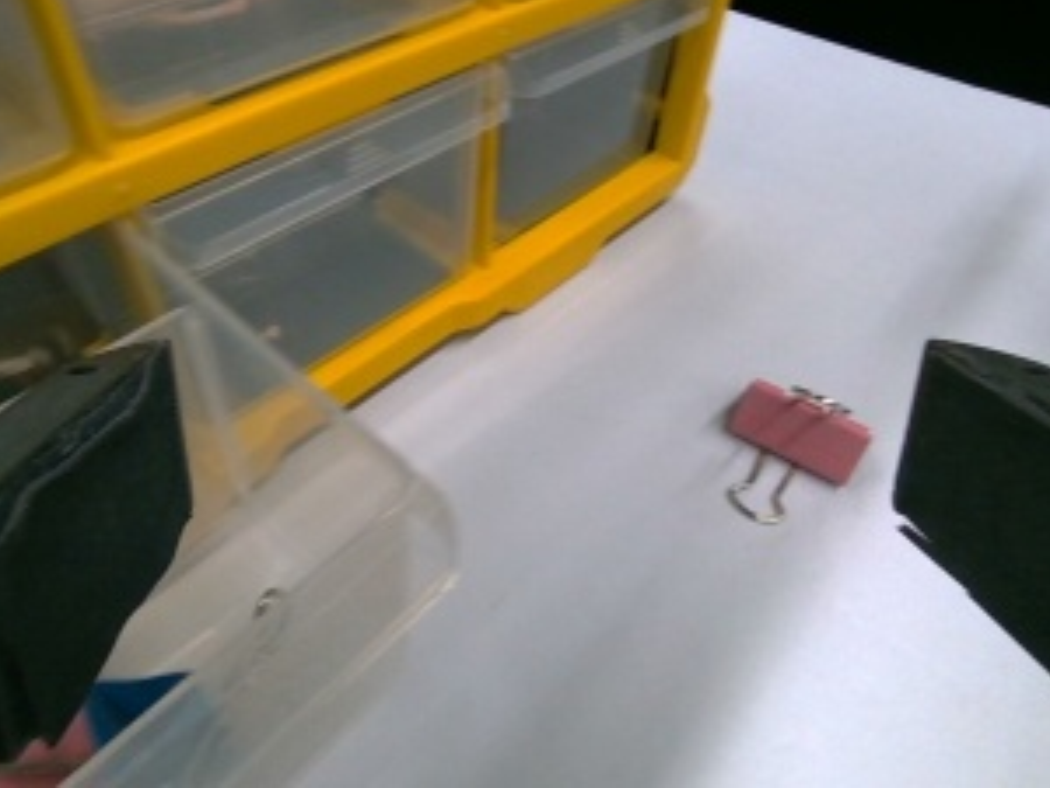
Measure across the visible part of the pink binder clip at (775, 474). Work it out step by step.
True size ≈ 4.7 cm
Opposite edges: (753, 519), (816, 394)
Size in the image = √((816 − 753)² + (519 − 394)²) = 140 px
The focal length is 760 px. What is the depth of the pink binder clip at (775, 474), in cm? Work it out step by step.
Depth = focal length × true size / size in the image = 760 × 4.7 / 140 = 25.5 cm
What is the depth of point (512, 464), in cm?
25.6
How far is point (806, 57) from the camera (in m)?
0.498
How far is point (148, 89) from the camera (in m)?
0.162
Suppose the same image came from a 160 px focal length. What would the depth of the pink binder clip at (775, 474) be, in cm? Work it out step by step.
Depth = focal length × true size / size in the image = 160 × 4.7 / 140 = 5.4 cm
